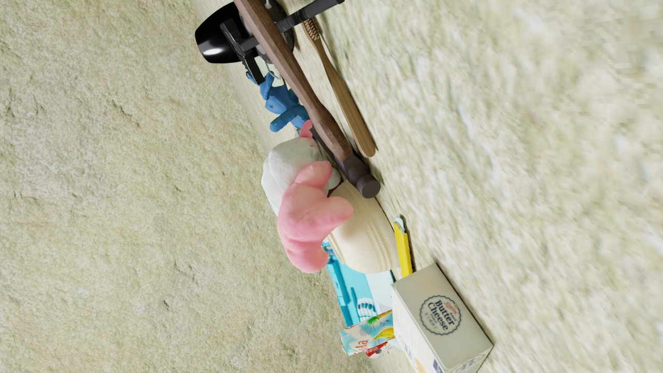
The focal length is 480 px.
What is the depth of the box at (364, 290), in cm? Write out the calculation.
Edges: (326, 240), (350, 355)
Physical span ≈ 21.4 cm
Span in the image = √((350 - 326)² + (355 - 240)²) = 117 px
Depth = focal length · physical span / span in the image = 480 · 21.4 / 117 = 87.8 cm
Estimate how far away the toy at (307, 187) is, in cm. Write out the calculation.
Edges: (277, 145), (324, 267)
Physical span ≈ 18.1 cm
Span in the image = √((324 - 277)² + (267 - 145)²) = 131 px
Depth = focal length · physical span / span in the image = 480 · 18.1 / 131 = 66.3 cm
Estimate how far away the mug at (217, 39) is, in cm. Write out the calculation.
Edges: (214, 12), (237, 62)
Physical span ≈ 8.5 cm
Span in the image = √((237 - 214)² + (62 - 12)²) = 55 px
Depth = focal length · physical span / span in the image = 480 · 8.5 / 55 = 74.2 cm
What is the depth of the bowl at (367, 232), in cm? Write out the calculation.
Edges: (350, 183), (350, 268)
Physical span ≈ 12.4 cm
Span in the image = 268 - 183 = 85 px
Depth = focal length · physical span / span in the image = 480 · 12.4 / 85 = 70.0 cm
